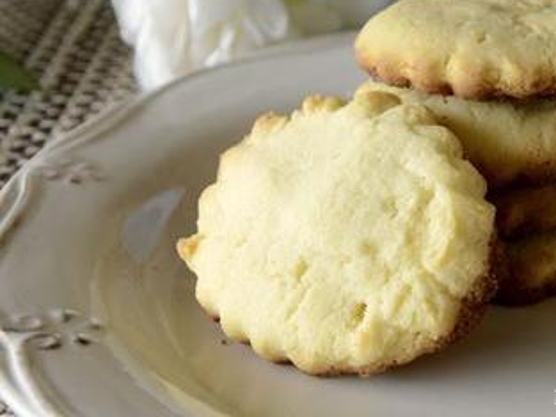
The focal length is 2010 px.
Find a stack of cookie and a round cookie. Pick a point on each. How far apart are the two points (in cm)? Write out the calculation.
Stack of cookie: pixel (430, 181), depth ~ 39.9 cm
Round cookie: pixel (345, 238), depth ~ 39.5 cm
Gap across the image ~ 2.0 cm
Depth gap = 39.9 - 39.5 = 0.4 cm
Distance = sqrt(gap across the image**2 + depth gap**2) = sqrt(2.0**2 + 0.4**2) = 2.0 cm
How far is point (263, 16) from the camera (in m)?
0.510
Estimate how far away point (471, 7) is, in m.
0.429
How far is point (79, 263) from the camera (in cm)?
42.0
